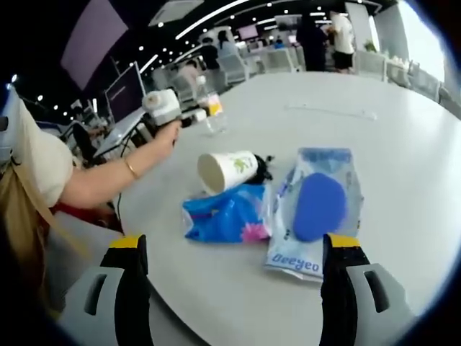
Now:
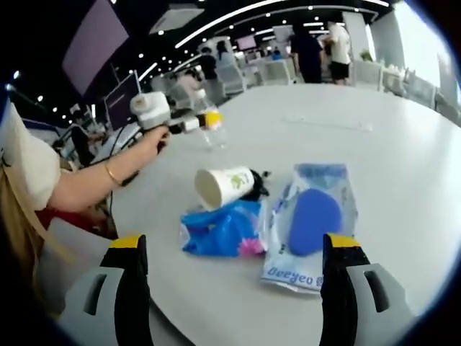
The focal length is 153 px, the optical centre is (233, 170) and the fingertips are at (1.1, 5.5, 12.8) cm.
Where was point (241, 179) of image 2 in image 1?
[245, 163]
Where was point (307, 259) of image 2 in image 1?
[312, 245]
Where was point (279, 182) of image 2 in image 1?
[283, 166]
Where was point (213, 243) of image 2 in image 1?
[216, 229]
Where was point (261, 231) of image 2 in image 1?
[265, 216]
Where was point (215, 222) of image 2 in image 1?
[217, 207]
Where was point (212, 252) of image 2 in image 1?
[215, 239]
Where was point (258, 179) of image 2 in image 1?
[262, 163]
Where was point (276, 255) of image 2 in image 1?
[280, 241]
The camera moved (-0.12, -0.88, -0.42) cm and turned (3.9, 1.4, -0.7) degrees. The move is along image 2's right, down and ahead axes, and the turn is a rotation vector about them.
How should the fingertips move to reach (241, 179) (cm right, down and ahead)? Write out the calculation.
Same point in image 1: (245, 163)
Lens distortion: small
Corrected for the turn = (245, 163) rotated by (-3.9, -1.4, 0.7) degrees = (241, 174)
Parallax in y = 174 - 179 = -5 px, too small to triangulate
Estimated depth ≈ 24.1 cm
Right of the camera = (x - centre x) * depth / focal length = (241 - 233) * 24.1 / 153 = 1.3 cm
Down from the camera = (y - centre y) * depth / focal length = (179 - 170) * 24.1 / 153 = 1.4 cm
Offset = (right, down, depth) - fingertips = (1.3, 1.4, 24.1) - (1.1, 5.5, 12.8) = (0.2, -4.1, 11.3) cm
Would the fingertips close on that exact spot? no
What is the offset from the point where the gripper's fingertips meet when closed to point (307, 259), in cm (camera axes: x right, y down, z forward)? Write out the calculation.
Same point in image 1: (312, 245)
Lens distortion: too large to triangulate
Estimated depth ≈ 15.4 cm
Right of the camera ≈ 9.4 cm
Down from the camera ≈ 11.4 cm
Offset = (right, down, depth) - fingertips = (9.4, 11.4, 15.4) - (1.1, 5.5, 12.8) = (8.3, 5.9, 2.6) cm
Would the fingertips close on that exact spot? no
